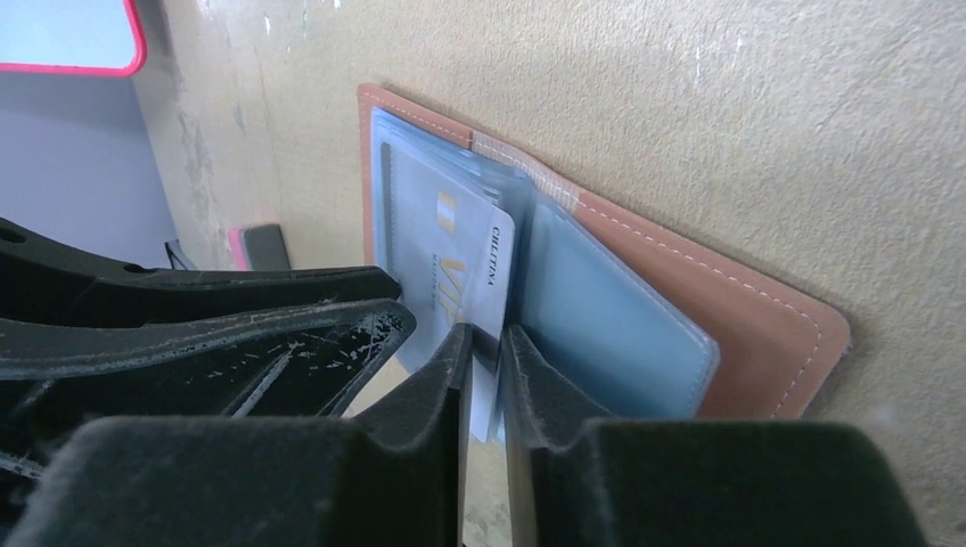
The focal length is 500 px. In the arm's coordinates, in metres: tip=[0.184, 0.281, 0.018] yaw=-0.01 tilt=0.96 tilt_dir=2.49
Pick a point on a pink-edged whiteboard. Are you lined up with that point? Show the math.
Pink-edged whiteboard: at (65, 37)
Spot straight below the gripper: (512, 322)
Error right in the image ≈ -0.391 m
Error up in the image ≈ 0.102 m
Image right, in the arm's axes = (cos(yaw), sin(yaw)) = (cos(-0.01), sin(-0.01)) = (1.000, -0.010)
Image up, in the arm's axes = (-sin(yaw), cos(yaw)) = (0.010, 1.000)
Move = error right · image right + error up · image up = -0.391 · (1.000, -0.010) + 0.102 · (0.010, 1.000) = (-0.390, 0.106) m
Target = tip + move = (0.184, 0.281) + (-0.390, 0.106) = (-0.206, 0.387) m
Length of the move = √((-0.390)² + 0.106²) = 0.404 m
Lined up (within 0.02 m)? 0.404 ≥ 0.02, so no
